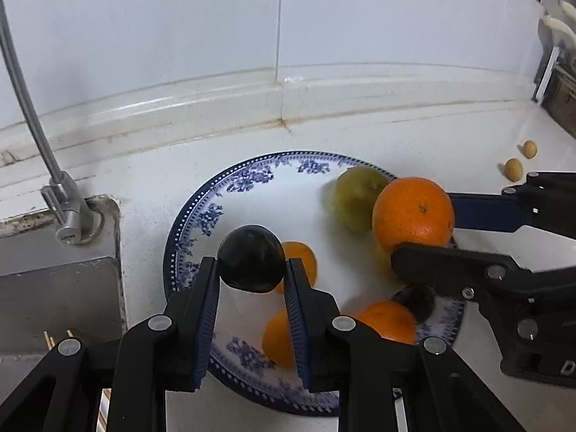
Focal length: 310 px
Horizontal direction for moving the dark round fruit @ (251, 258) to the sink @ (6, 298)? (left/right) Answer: left
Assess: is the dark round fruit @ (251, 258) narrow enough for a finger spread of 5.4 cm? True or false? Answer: true
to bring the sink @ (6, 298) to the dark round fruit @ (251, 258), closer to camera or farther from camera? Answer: closer
